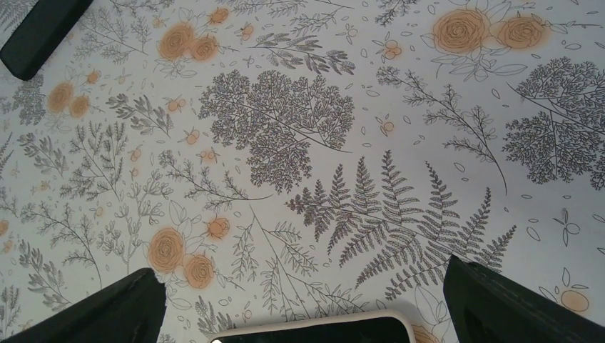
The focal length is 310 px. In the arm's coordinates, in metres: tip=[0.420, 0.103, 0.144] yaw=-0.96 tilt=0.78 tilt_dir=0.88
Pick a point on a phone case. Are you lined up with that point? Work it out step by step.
Phone case: at (381, 314)
Going straight down, the gripper lands at: (360, 275)
Error right in the image ≈ 0.013 m
Error up in the image ≈ -0.024 m
Image right, in the arm's axes = (cos(yaw), sin(yaw)) = (cos(-0.96), sin(-0.96)) = (0.574, -0.819)
Image up, in the arm's axes = (-sin(yaw), cos(yaw)) = (0.819, 0.574)
Move = error right · image right + error up · image up = 0.013 · (0.574, -0.819) + (-0.024) · (0.819, 0.574) = (-0.012, -0.024) m
Target = tip + move = (0.420, 0.103) + (-0.012, -0.024) = (0.408, 0.079) m
Distance to move = √((-0.012)² + (-0.024)²) = 0.027 m
Lined up (within 0.02 m)? 0.027 ≥ 0.02, so no
